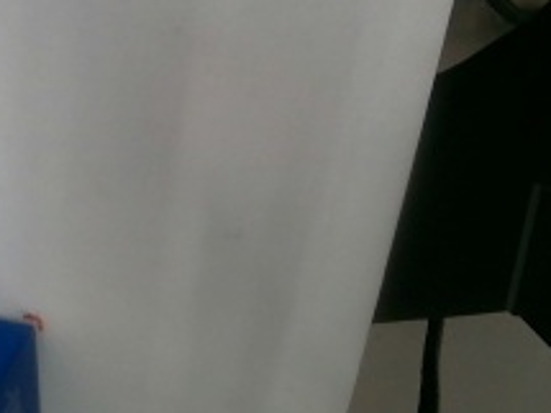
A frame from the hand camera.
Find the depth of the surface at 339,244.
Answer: The camera is 22.8 centimeters from the surface at 339,244.
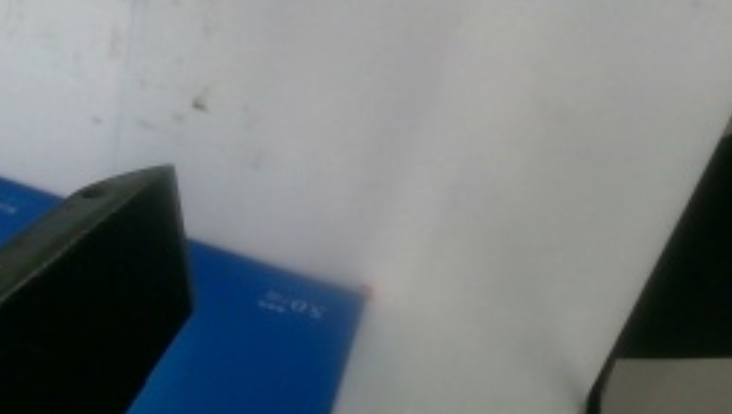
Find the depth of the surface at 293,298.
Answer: The camera is 34.5 centimeters from the surface at 293,298.
